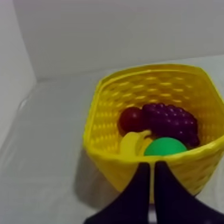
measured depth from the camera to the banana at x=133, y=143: 0.364 m.
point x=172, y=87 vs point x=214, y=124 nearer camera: Point x=214, y=124.
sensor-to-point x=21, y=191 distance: 0.373 m.
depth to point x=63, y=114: 0.546 m.
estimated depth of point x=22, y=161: 0.439 m.
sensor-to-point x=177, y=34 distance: 0.622 m.
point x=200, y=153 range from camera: 0.226 m.
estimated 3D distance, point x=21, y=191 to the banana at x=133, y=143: 0.219 m.
